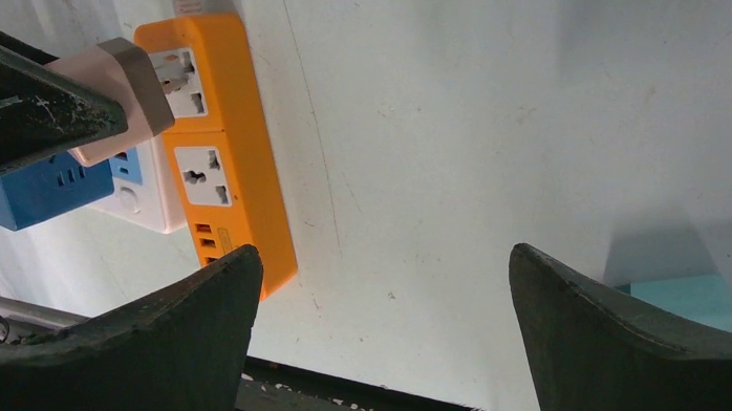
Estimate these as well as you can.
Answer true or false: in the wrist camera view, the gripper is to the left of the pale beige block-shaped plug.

false

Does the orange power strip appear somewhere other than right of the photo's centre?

yes

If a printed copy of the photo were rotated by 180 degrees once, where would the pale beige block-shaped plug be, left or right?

right

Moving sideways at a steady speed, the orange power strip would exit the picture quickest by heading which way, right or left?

left

